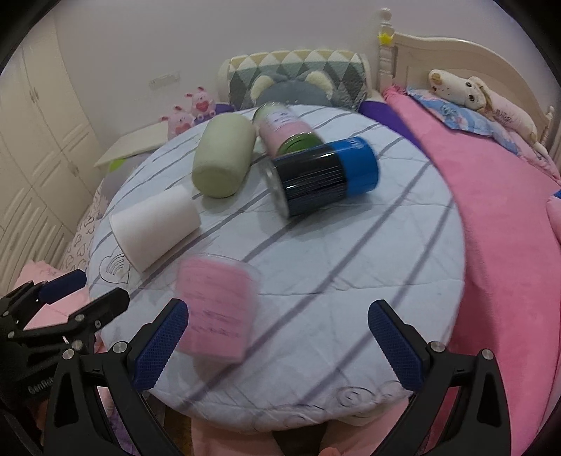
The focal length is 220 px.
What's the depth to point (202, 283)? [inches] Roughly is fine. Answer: Approximately 6 inches
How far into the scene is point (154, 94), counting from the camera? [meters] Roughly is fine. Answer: Approximately 1.03 meters
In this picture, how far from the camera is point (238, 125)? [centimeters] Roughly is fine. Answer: Approximately 25 centimeters
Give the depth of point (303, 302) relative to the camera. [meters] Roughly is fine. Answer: Approximately 0.17 meters
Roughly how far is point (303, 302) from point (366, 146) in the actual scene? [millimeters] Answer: Approximately 162 millimeters
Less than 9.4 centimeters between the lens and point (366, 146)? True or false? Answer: False
